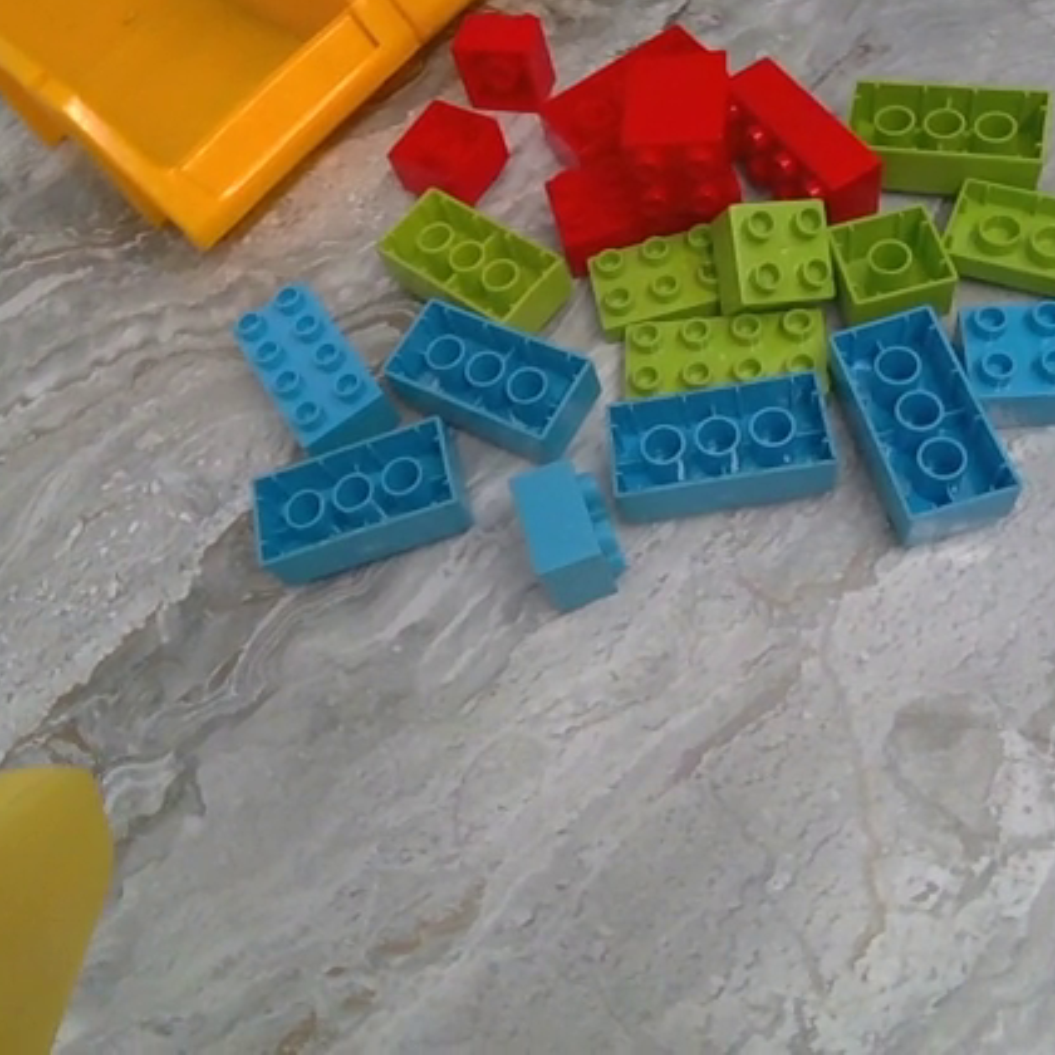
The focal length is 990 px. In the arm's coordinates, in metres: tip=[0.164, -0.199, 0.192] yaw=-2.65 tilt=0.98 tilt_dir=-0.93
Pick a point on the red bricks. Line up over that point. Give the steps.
Red bricks: pixel (651, 126)
Where the gripper would land: (746, 943)
Gap right in the picture ≈ -0.007 m
Gap up in the picture ≈ 0.223 m
Picture right, in the arm's axes = (cos(yaw), sin(yaw)) = (cos(-2.65), sin(-2.65)) = (-0.882, -0.472)
Picture up, in the arm's axes = (-sin(yaw), cos(yaw)) = (0.472, -0.882)
Move = gap right × picture right + gap up × picture up = -0.007 × (-0.882, -0.472) + 0.223 × (0.472, -0.882) = (0.111, -0.193) m
Target = tip + move = (0.164, -0.199) + (0.111, -0.193) = (0.275, -0.392) m
Distance to move = √(0.111² + (-0.193)²) = 0.223 m
Lined up to begin with (within 0.02 m)? 0.223 ≥ 0.02, so no
